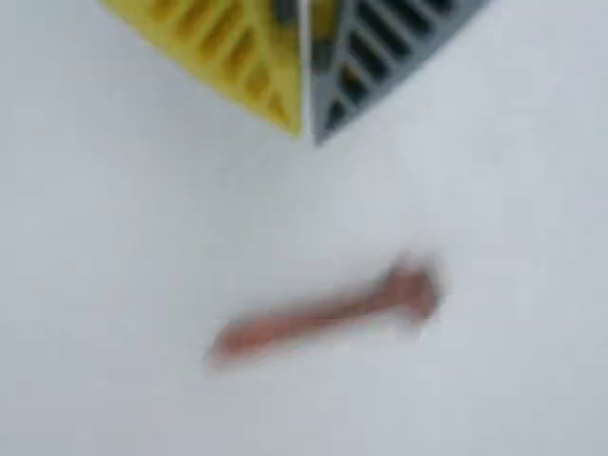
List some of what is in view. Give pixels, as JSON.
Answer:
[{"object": "loose copper bolt", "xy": [323, 314]}]

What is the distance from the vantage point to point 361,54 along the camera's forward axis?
91 millimetres
